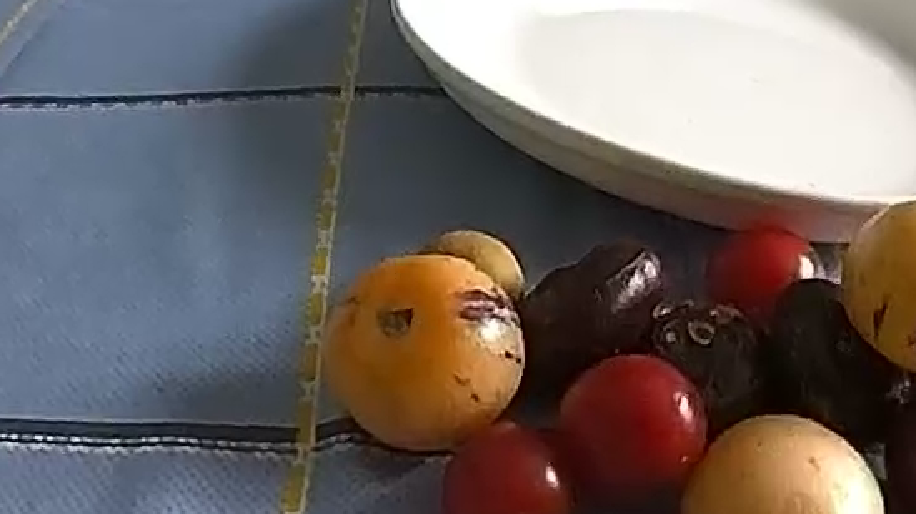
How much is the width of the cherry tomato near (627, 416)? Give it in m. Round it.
0.03
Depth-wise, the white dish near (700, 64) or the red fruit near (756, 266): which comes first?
red fruit
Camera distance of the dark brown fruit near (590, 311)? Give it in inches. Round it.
9
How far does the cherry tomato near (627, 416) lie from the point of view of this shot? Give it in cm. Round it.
21
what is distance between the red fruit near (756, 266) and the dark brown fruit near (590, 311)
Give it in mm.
55
